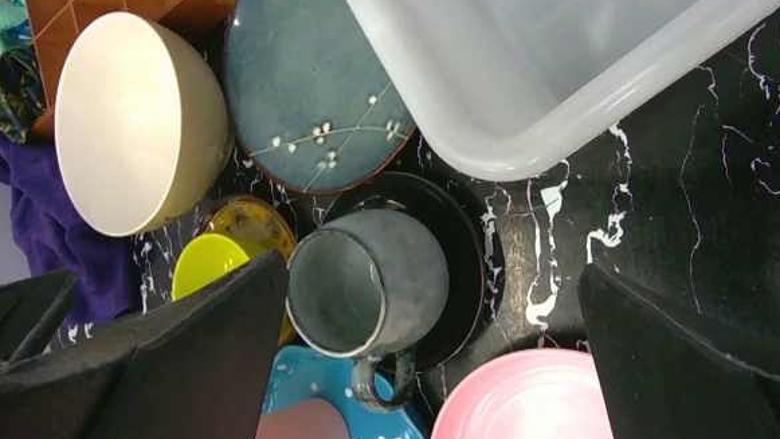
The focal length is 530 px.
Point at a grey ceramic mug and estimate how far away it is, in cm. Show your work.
Pixel: (369, 246)
Edge pixels: (340, 356), (393, 211)
Size in the image = sqrt((393 - 340)^2 + (356 - 211)^2) = 154 px
Physical size: about 9.7 cm
Distance from the camera = focal length * physical size / size in the image = 530 * 9.7 / 154 = 33.4 cm
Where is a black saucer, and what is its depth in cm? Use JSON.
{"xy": [399, 192], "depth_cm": 37.9}
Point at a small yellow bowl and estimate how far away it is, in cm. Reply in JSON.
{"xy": [211, 254], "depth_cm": 45.2}
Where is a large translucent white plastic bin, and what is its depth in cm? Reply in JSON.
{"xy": [528, 8], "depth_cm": 34.2}
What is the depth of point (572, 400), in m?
0.34
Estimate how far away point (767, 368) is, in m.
0.07
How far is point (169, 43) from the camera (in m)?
0.40
